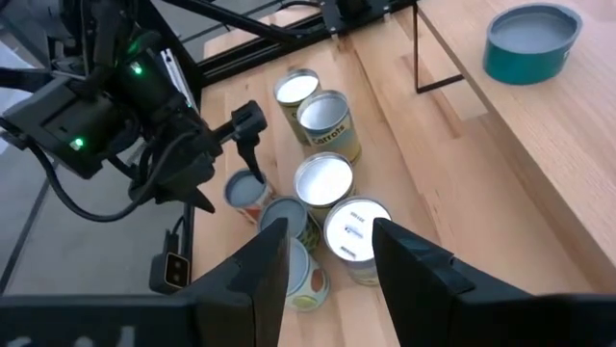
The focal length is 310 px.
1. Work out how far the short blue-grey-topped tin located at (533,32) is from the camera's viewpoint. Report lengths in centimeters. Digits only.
26.1
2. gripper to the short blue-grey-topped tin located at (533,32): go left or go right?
right
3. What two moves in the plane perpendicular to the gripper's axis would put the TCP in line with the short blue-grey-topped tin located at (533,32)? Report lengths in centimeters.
right 18.2, then up 7.8
